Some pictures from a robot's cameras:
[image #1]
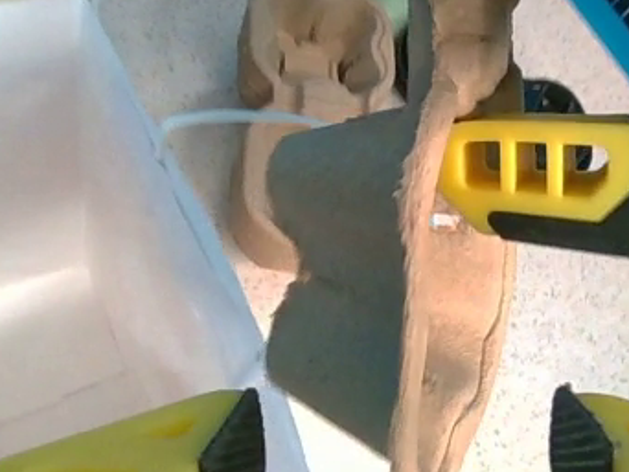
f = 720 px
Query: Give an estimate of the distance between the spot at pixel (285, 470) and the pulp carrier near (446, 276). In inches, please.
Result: 2.9 inches
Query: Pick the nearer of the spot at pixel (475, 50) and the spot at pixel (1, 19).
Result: The spot at pixel (475, 50)
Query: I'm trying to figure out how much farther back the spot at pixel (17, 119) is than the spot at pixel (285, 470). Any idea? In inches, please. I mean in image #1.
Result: 3.0 inches
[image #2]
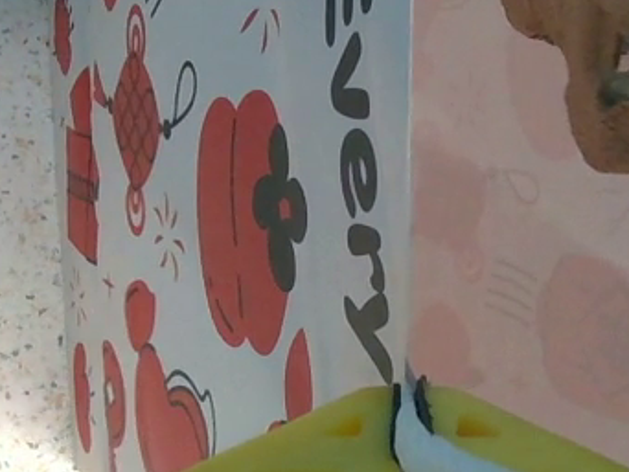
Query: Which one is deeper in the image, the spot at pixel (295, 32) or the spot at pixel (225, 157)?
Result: The spot at pixel (225, 157)
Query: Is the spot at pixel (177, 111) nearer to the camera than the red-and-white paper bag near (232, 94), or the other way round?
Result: The red-and-white paper bag near (232, 94)
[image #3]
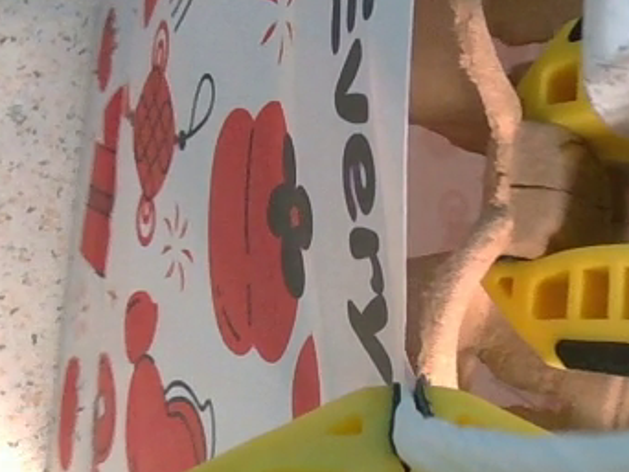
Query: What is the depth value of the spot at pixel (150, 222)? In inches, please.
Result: 8.2 inches
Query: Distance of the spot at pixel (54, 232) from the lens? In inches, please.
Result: 12.7 inches
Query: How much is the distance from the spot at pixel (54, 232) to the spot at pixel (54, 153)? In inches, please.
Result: 1.3 inches
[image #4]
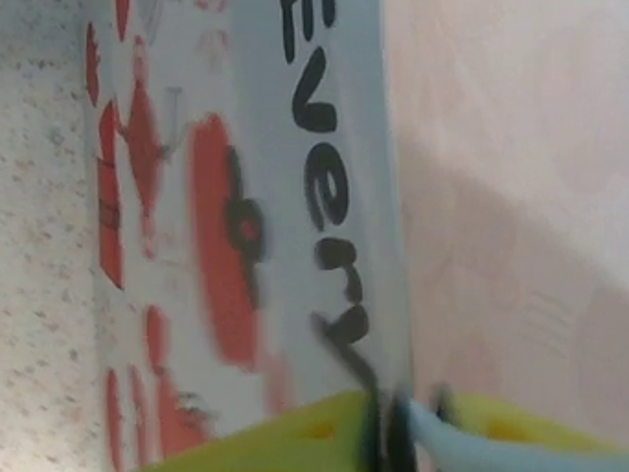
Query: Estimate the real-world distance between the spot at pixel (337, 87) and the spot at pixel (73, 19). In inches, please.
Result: 10.6 inches
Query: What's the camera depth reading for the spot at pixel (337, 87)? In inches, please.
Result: 3.9 inches
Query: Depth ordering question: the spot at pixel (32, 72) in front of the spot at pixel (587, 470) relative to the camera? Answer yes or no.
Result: No
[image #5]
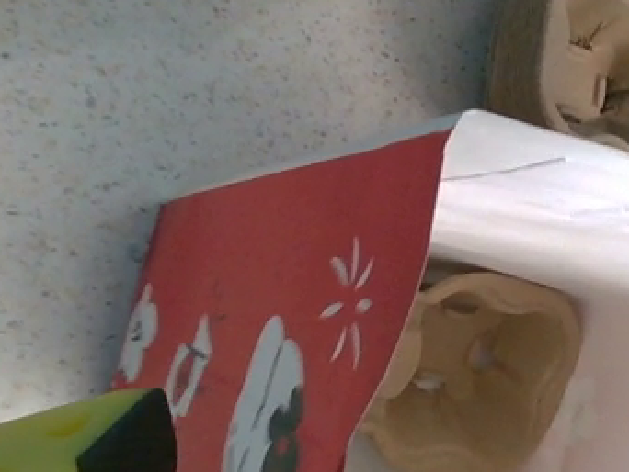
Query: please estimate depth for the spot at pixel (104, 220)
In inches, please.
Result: 13.2 inches
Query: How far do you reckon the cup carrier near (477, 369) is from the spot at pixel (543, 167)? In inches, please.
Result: 10.9 inches
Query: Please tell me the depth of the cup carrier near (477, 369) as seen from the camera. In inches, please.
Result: 15.1 inches
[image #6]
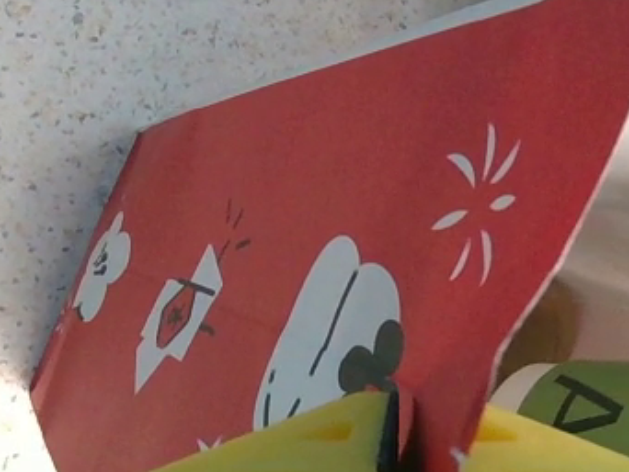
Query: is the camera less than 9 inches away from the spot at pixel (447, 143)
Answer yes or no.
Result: Yes
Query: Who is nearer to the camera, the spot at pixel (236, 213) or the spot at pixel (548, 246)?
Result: The spot at pixel (548, 246)
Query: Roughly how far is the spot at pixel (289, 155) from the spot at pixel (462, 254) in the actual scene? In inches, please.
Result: 2.5 inches
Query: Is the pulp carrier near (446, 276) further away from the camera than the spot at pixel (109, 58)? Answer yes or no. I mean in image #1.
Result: No
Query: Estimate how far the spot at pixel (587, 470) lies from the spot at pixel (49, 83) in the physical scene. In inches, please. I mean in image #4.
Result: 12.1 inches
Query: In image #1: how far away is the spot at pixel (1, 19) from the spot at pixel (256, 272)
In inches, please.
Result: 11.5 inches
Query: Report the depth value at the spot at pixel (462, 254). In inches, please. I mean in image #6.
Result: 3.4 inches
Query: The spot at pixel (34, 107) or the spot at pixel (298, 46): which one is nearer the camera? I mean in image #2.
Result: The spot at pixel (298, 46)
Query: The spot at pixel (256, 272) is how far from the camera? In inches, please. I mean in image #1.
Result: 20.0 inches
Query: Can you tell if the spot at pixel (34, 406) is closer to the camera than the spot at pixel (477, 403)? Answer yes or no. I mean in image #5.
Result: Yes
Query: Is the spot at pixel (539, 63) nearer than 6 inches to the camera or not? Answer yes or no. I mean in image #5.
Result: No
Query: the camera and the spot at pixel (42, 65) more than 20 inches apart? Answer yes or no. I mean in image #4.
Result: No
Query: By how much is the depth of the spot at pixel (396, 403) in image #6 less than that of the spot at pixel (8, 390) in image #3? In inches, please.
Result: 8.9 inches
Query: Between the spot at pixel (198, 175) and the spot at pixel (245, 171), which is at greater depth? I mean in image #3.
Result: The spot at pixel (198, 175)
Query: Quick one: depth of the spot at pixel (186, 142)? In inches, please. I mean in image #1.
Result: 21.0 inches
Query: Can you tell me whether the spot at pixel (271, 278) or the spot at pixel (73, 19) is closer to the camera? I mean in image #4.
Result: The spot at pixel (271, 278)
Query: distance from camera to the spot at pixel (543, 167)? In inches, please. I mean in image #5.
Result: 4.8 inches
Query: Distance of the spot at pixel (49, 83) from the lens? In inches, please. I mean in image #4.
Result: 12.8 inches
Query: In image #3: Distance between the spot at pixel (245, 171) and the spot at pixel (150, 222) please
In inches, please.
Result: 2.7 inches
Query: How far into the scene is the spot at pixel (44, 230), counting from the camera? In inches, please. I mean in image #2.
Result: 12.4 inches
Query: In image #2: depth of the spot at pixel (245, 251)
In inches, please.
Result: 5.9 inches
